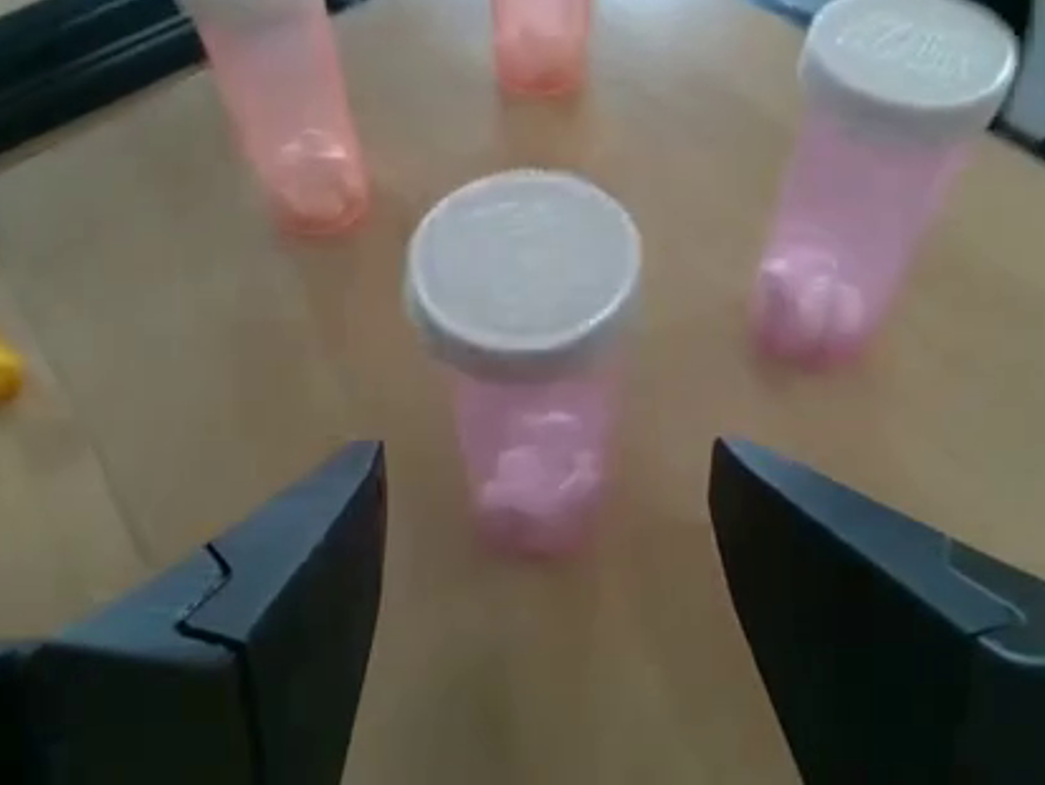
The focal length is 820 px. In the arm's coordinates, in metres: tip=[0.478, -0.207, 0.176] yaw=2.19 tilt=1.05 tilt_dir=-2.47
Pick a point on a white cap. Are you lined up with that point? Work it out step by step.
White cap: at (527, 244)
Going straight down, the gripper lands at: (564, 469)
Offset right in the image ≈ -0.003 m
Offset up in the image ≈ 0.012 m
Image right, in the arm's axes = (cos(yaw), sin(yaw)) = (cos(2.19), sin(2.19)) = (-0.580, 0.814)
Image up, in the arm's axes = (-sin(yaw), cos(yaw)) = (-0.814, -0.580)
Move = offset right * image right + offset up * image up = -0.003 * (-0.580, 0.814) + 0.012 * (-0.814, -0.580) = (-0.008, -0.009) m
Goal = tip + move = (0.478, -0.207) + (-0.008, -0.009) = (0.470, -0.216) m
Length of the move = sqrt((-0.008)^2 + (-0.009)^2) = 0.012 m
Lined up (within 0.02 m)? 0.012 < 0.02, so yes
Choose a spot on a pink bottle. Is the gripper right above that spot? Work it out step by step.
Pink bottle: at (909, 62)
Going straight down, the gripper lands at: (564, 469)
Offset right in the image ≈ 0.049 m
Offset up in the image ≈ 0.041 m
Image right, in the arm's axes = (cos(yaw), sin(yaw)) = (cos(2.19), sin(2.19)) = (-0.580, 0.814)
Image up, in the arm's axes = (-sin(yaw), cos(yaw)) = (-0.814, -0.580)
Move = offset right * image right + offset up * image up = 0.049 * (-0.580, 0.814) + 0.041 * (-0.814, -0.580) = (-0.062, 0.016) m
Goal = tip + move = (0.478, -0.207) + (-0.062, 0.016) = (0.416, -0.191) m
Length of the move = sqrt((-0.062)^2 + 0.016^2) = 0.064 m
Lined up (within 0.02 m)? 0.064 >= 0.02, so no
